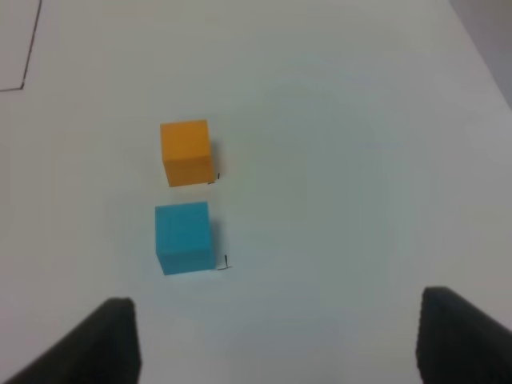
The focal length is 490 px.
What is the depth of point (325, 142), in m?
0.463
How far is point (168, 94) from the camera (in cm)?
49.9
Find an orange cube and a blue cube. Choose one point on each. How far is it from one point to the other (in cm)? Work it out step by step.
Orange cube: pixel (185, 153), depth ≈ 40.3 cm
Blue cube: pixel (183, 237), depth ≈ 35.9 cm
Difference across the image ≈ 6.6 cm
Depth difference = 40.3 − 35.9 = 4.4 cm
Total distance = √(difference across the image² + depth difference²) = √(6.6² + 4.4²) = 7.9 cm
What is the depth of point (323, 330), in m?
0.360
